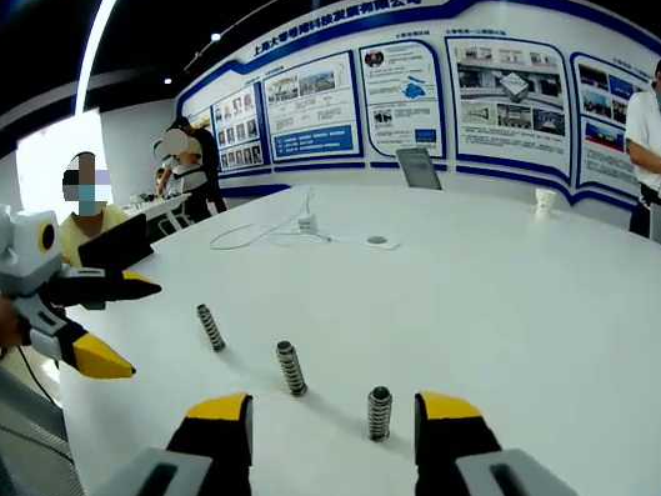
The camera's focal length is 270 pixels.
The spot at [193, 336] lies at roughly 29 cm from the camera.
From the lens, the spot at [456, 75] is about 154 cm away.
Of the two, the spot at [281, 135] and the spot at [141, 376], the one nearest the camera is the spot at [141, 376].
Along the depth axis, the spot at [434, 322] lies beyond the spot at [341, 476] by 14 cm.
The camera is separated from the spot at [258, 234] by 64 cm.
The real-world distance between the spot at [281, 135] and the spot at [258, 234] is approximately 248 cm.
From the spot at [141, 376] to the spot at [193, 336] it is 9 cm.
